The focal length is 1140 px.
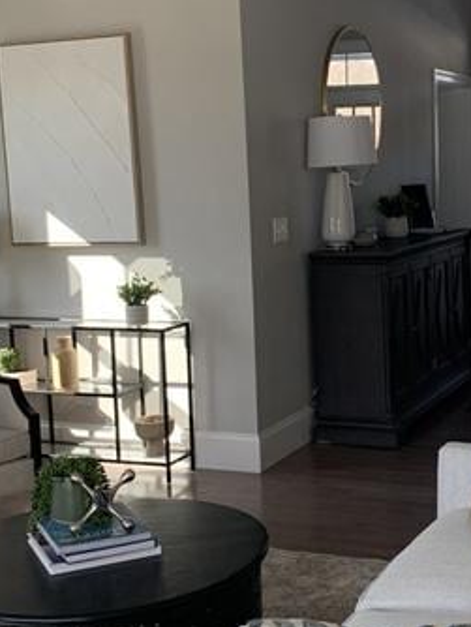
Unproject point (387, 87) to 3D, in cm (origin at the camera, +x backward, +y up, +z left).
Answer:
(-669, 134, -90)

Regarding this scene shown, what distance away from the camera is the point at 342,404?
567 cm

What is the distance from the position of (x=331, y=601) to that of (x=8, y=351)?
236cm

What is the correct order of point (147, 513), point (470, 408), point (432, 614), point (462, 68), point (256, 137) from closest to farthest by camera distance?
point (432, 614), point (147, 513), point (256, 137), point (470, 408), point (462, 68)

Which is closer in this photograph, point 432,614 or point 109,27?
point 432,614

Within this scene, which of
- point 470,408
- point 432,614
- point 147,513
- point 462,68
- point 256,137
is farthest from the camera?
point 462,68

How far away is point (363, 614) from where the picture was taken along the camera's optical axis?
2.47 meters

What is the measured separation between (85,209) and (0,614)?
3.26 m

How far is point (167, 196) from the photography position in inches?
210

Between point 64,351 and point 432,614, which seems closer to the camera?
point 432,614

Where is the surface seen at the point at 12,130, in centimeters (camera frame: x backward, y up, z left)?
(-567, 89, 108)

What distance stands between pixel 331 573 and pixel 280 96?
2468 millimetres

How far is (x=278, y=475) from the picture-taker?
16.9ft

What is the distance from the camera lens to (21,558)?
282 centimetres

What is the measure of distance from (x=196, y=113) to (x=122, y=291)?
2.87 ft

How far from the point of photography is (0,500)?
512 centimetres

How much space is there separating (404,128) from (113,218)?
7.78 feet

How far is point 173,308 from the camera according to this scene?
17.7 feet

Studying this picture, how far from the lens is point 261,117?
17.2 ft

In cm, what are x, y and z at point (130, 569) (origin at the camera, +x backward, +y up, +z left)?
(-271, -60, 24)

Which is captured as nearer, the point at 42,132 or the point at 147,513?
the point at 147,513

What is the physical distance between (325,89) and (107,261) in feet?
4.71

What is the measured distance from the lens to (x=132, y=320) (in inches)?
209
